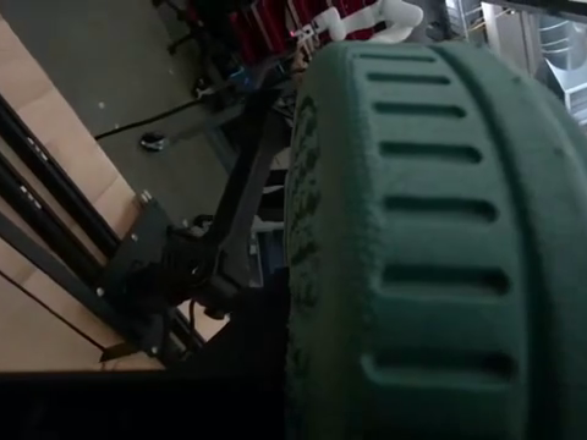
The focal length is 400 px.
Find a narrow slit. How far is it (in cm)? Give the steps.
Position in the image: (434, 152)
Opposite edges: (380, 147), (481, 156)
Apparent size = √((481 − 380)² + (156 − 147)²) = 101 px
Real size ≈ 1.5 cm
Depth = focal length × real size ÷ apparent size = 400 × 1.5 ÷ 101 = 5.9 cm
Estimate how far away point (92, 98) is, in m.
1.948
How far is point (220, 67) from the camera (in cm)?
337.9
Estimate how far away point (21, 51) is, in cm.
48.7
